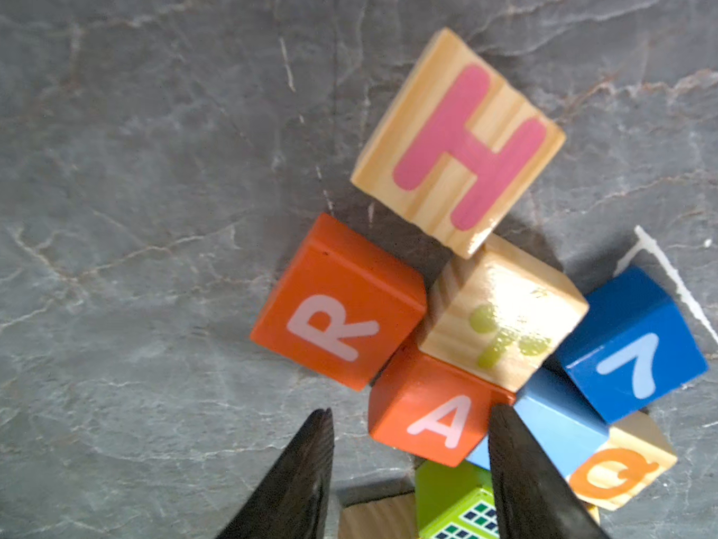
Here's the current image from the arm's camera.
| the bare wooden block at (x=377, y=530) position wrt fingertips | Left by 12 millimeters; down by 54 millimeters; forward by 3 millimeters. |
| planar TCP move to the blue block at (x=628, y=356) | Right by 54 millimeters; up by 22 millimeters. |
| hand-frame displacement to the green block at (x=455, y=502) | Right by 13 millimeters; down by 26 millimeters; back by 3 millimeters. |
